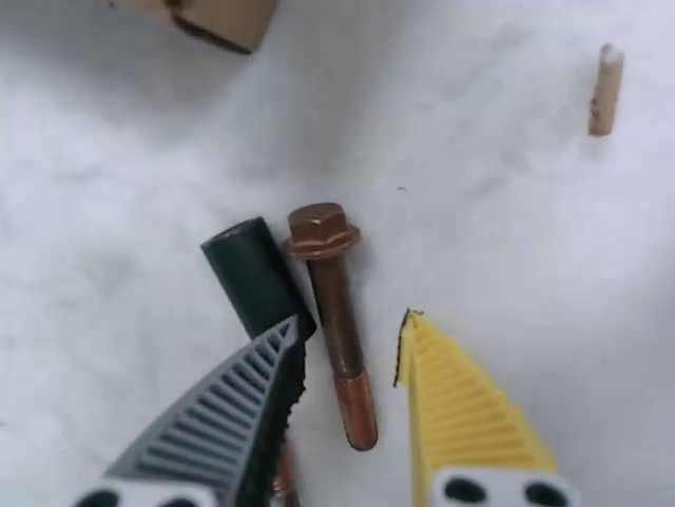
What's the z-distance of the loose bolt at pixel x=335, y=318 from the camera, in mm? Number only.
133
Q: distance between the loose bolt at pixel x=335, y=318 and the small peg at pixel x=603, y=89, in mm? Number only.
89
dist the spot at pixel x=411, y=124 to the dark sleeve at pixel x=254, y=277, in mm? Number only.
58
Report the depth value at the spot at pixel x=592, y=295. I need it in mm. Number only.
132
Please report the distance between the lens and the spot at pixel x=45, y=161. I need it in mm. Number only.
135
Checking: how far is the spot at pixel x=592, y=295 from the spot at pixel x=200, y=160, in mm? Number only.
114
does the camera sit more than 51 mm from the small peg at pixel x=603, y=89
Yes.
